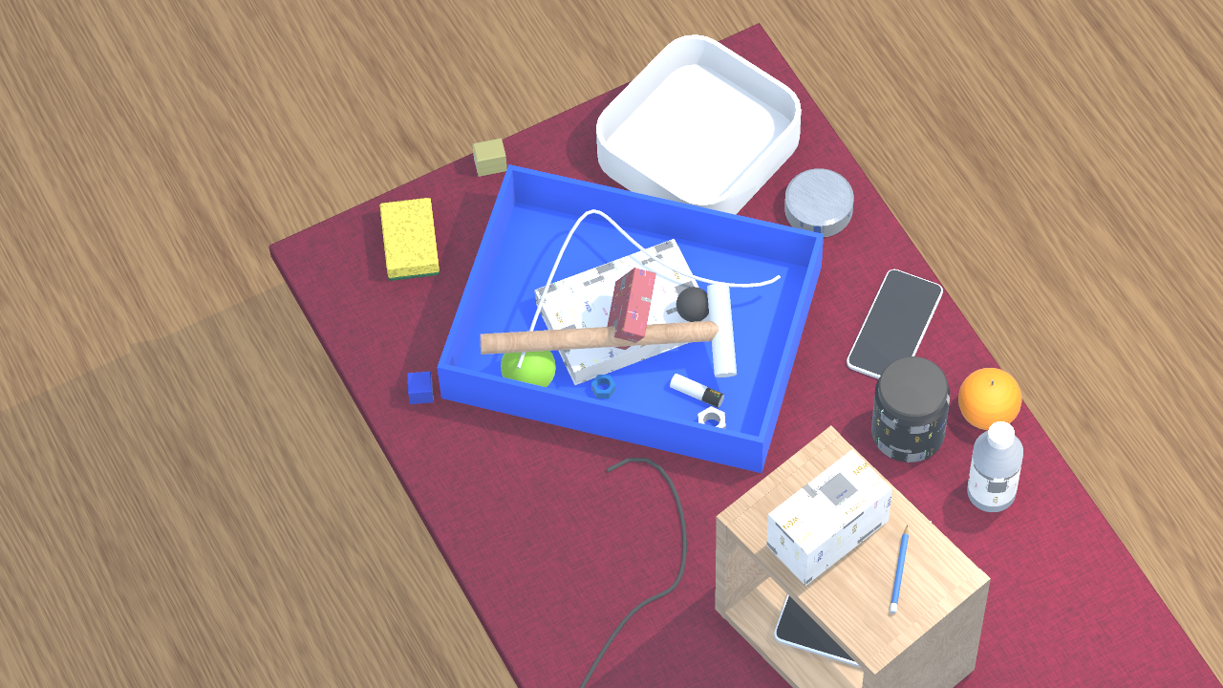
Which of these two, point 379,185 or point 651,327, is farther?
point 379,185

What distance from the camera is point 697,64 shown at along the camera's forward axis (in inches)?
161.95

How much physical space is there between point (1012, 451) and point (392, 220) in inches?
32.88

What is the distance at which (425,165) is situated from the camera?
15.837 feet

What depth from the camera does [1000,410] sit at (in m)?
3.784

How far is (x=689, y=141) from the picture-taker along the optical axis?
405.4 centimetres

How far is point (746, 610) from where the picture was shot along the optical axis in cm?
370.4

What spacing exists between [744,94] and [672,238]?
23.7 cm

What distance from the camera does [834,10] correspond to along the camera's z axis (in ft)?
16.261

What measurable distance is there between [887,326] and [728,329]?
8.19 inches

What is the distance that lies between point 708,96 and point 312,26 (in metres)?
1.070

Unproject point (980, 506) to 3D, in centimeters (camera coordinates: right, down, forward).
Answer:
(43.6, 19.2, 377.6)

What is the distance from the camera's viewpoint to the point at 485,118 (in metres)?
4.869

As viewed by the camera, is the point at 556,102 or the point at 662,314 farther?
the point at 556,102

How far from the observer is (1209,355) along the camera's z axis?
462.8cm

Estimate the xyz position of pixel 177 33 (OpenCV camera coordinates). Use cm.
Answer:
(-67.4, -48.1, 496.3)

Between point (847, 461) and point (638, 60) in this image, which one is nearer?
point (847, 461)
